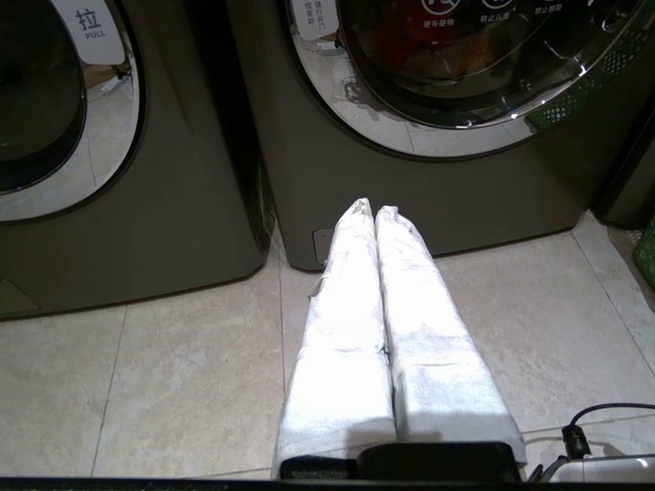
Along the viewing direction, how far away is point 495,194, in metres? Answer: Around 0.864 metres.
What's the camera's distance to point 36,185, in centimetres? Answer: Around 70.3 centimetres.
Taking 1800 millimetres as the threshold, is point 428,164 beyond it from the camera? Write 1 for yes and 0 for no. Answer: 0
